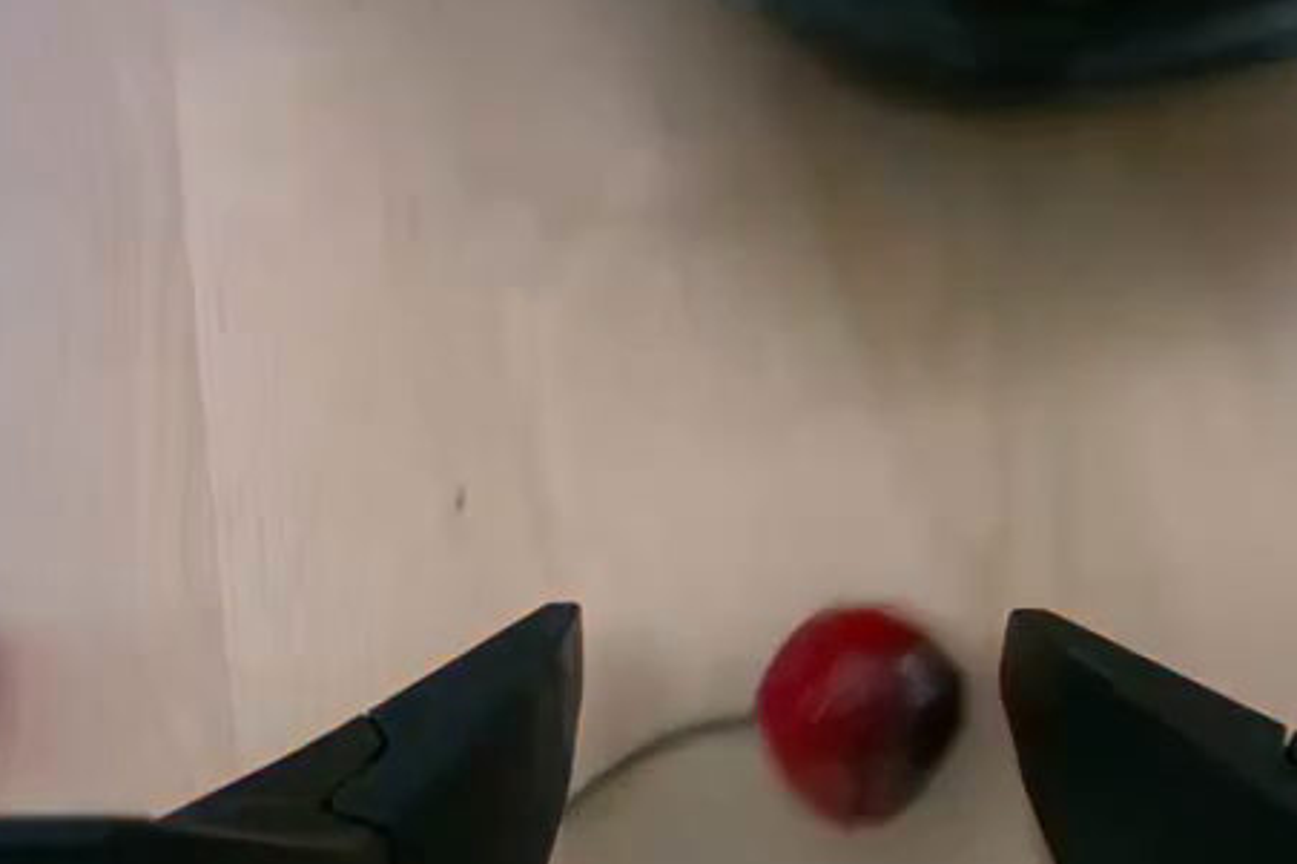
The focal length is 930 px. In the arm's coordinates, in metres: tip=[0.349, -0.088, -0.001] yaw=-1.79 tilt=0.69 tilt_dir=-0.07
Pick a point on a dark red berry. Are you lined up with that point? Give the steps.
Dark red berry: at (853, 716)
Spot straight below the gripper: (797, 663)
Gap right in the image ≈ 0.007 m
Gap up in the image ≈ -0.007 m
Image right, in the arm's axes = (cos(yaw), sin(yaw)) = (cos(-1.79), sin(-1.79)) = (-0.217, -0.976)
Image up, in the arm's axes = (-sin(yaw), cos(yaw)) = (0.976, -0.217)
Move = gap right × image right + gap up × image up = 0.007 × (-0.217, -0.976) + (-0.007) × (0.976, -0.217) = (-0.008, -0.005) m
Goal = tip + move = (0.349, -0.088) + (-0.008, -0.005) = (0.341, -0.093) m
Length of the move = √((-0.008)² + (-0.005)²) = 0.009 m
Lined up (within 0.02 m)? 0.009 < 0.02, so yes
